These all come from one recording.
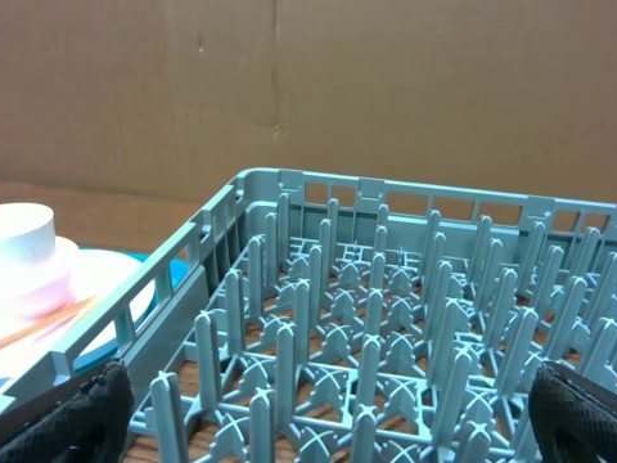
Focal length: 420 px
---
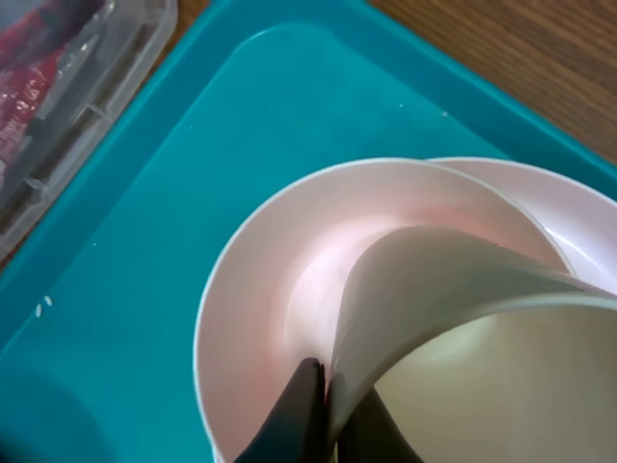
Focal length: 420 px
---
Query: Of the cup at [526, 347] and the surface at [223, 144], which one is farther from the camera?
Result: the surface at [223, 144]
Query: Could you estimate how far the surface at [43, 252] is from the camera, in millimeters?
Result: 197 millimeters
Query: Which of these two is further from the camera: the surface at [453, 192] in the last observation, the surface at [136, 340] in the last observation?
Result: the surface at [136, 340] in the last observation
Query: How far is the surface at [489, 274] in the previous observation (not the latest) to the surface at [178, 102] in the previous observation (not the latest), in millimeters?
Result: 473 millimeters
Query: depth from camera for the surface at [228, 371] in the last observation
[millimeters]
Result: 140 millimeters
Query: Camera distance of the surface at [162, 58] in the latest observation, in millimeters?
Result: 204 millimeters
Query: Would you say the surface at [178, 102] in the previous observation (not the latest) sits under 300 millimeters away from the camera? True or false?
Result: false
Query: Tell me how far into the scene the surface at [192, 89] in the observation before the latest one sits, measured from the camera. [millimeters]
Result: 588 millimeters
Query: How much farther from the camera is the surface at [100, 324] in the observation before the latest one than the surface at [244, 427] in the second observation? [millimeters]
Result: 103 millimeters
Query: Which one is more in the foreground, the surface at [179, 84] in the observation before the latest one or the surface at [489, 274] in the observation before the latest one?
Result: the surface at [489, 274] in the observation before the latest one
